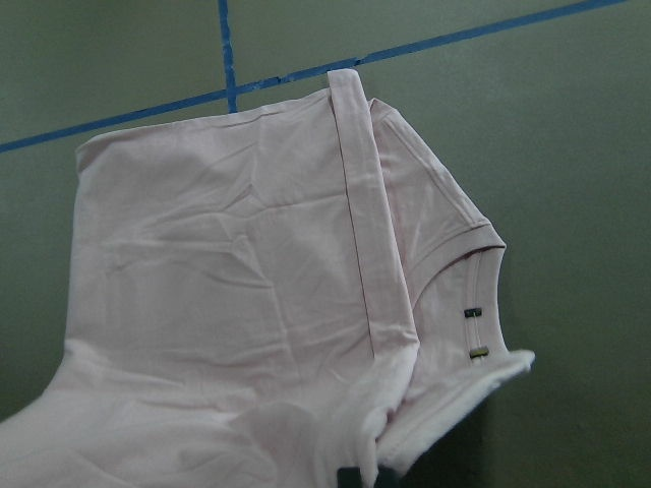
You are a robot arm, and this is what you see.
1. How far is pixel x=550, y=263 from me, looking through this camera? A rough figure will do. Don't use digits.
thirty-five centimetres
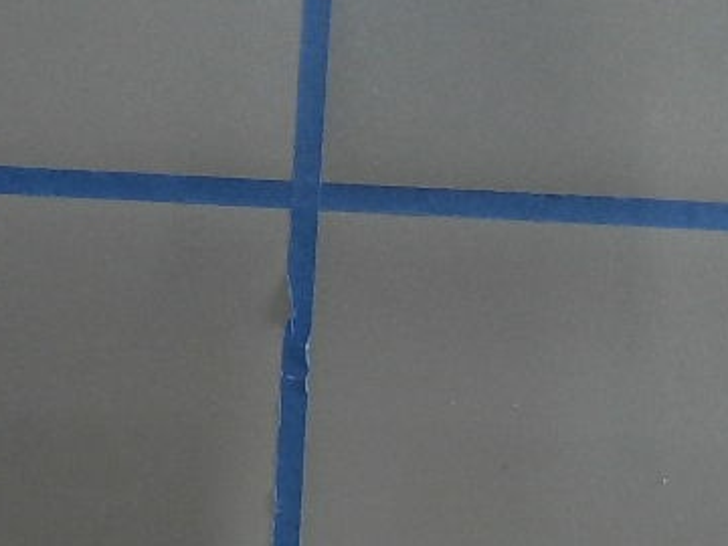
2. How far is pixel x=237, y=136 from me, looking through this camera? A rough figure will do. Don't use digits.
thirty-four centimetres
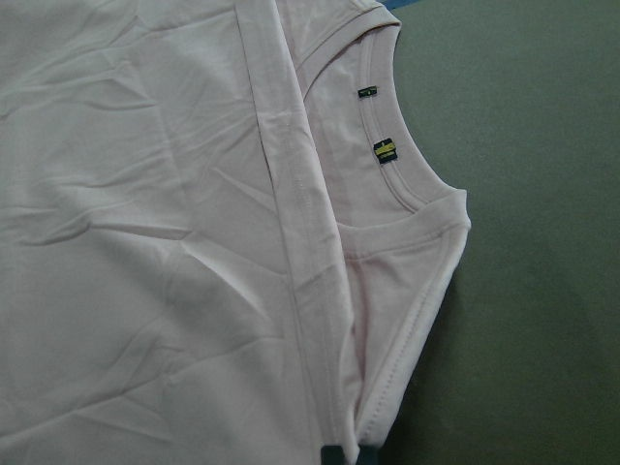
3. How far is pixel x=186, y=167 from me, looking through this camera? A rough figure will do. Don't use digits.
thirty-one centimetres
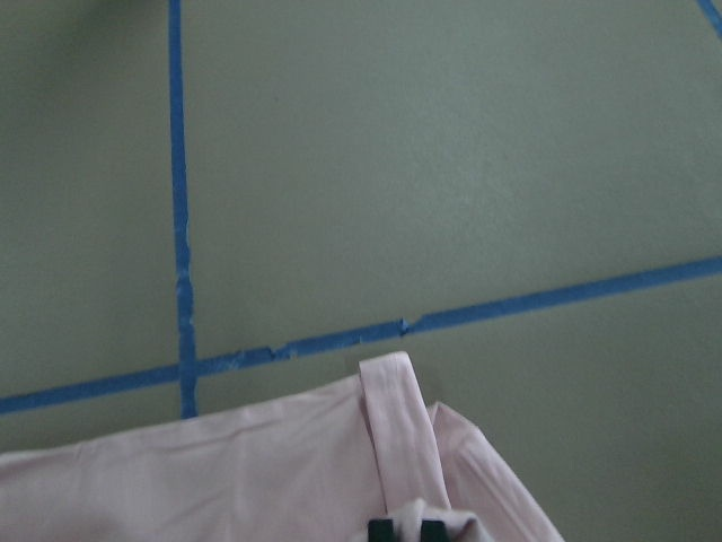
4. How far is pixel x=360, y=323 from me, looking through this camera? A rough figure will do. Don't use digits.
thirty centimetres
